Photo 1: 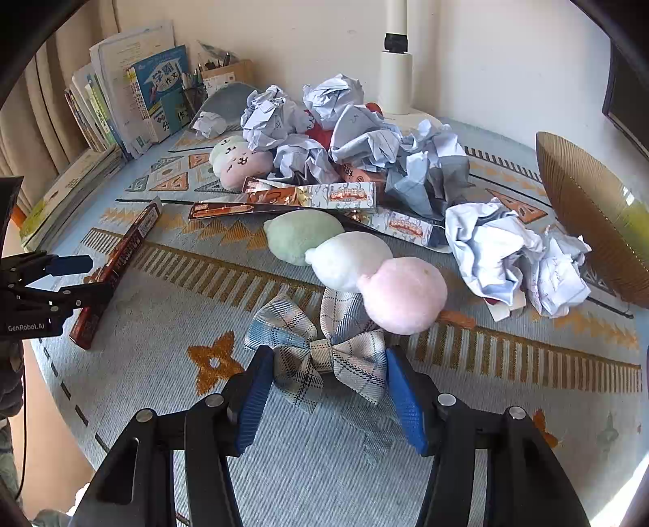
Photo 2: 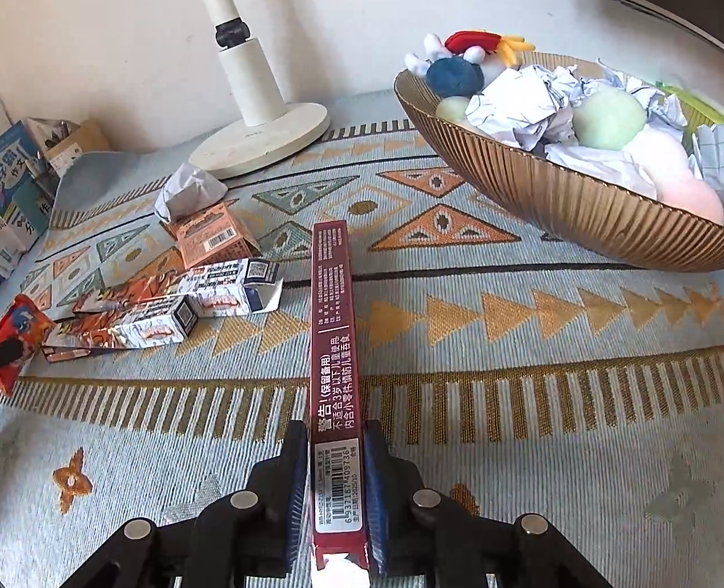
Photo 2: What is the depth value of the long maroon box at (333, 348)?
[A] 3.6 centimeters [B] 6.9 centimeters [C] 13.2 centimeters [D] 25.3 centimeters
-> [C] 13.2 centimeters
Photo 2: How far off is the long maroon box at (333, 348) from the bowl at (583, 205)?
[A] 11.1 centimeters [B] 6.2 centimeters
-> [A] 11.1 centimeters
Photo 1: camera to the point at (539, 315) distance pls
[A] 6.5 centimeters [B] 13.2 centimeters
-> [B] 13.2 centimeters
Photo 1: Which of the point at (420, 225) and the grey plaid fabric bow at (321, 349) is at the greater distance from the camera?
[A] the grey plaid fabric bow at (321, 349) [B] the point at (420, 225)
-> [B] the point at (420, 225)
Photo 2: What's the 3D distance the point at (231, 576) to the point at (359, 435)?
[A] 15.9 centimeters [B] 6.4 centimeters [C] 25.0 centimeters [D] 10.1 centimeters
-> [B] 6.4 centimeters
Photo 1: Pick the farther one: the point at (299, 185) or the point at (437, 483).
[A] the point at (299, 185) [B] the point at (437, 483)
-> [A] the point at (299, 185)
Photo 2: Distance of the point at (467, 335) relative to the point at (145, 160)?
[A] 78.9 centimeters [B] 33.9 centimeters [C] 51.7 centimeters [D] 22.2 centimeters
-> [C] 51.7 centimeters
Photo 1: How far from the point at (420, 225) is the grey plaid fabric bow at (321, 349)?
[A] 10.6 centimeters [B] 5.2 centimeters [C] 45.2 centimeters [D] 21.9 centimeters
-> [A] 10.6 centimeters
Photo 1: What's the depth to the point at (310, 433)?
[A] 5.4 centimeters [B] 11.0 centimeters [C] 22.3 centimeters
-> [B] 11.0 centimeters
